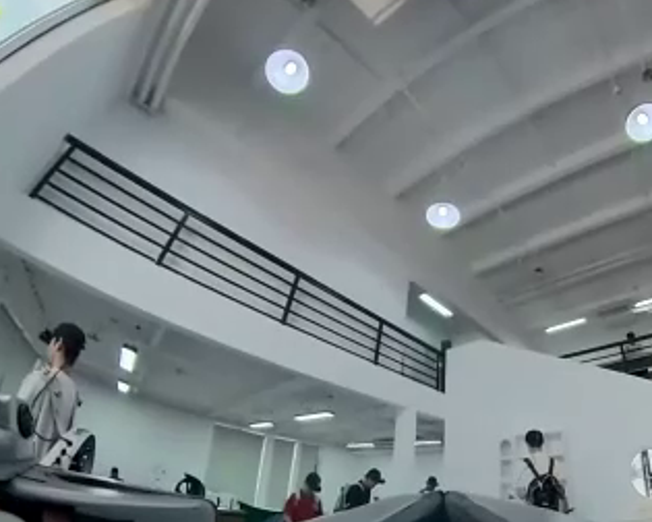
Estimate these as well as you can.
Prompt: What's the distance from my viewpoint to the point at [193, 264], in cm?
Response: 338.5 cm.

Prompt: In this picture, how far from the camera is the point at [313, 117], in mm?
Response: 5002 mm.

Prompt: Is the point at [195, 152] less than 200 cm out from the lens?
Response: No.

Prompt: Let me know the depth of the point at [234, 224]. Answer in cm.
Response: 402.0 cm.

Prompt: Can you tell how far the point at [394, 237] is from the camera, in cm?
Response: 549.7 cm.

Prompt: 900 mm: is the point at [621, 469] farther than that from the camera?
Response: Yes.

